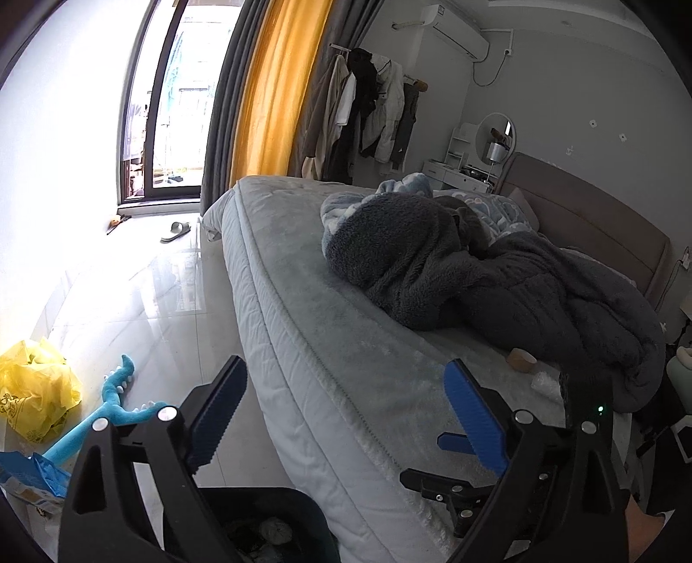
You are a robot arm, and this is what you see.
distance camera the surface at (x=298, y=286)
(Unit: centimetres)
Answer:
Around 42.4 centimetres.
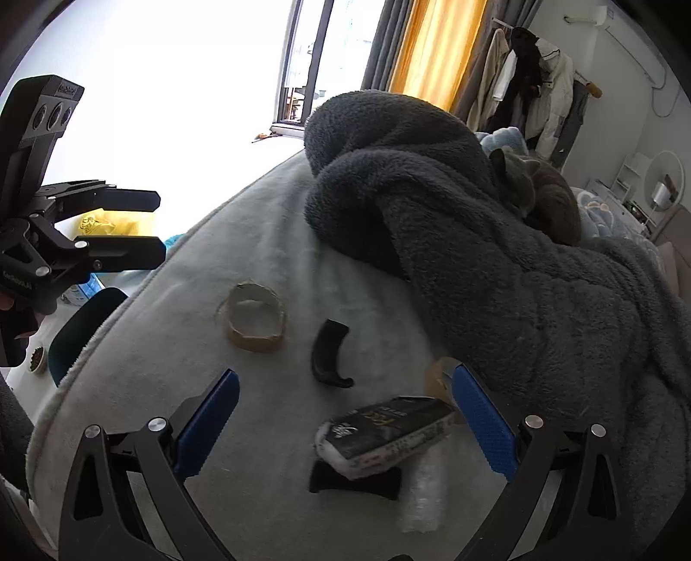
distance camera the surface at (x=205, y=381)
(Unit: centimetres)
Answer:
Around 15.1 centimetres.
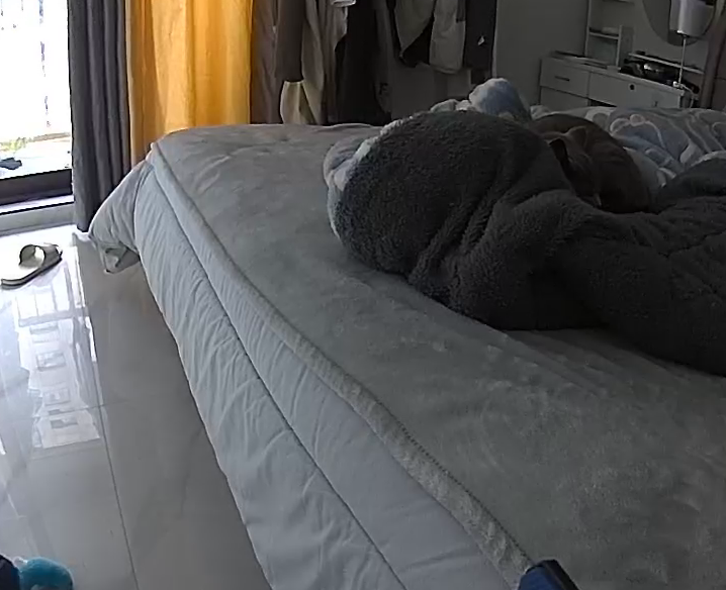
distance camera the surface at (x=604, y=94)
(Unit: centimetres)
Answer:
Around 233.3 centimetres.
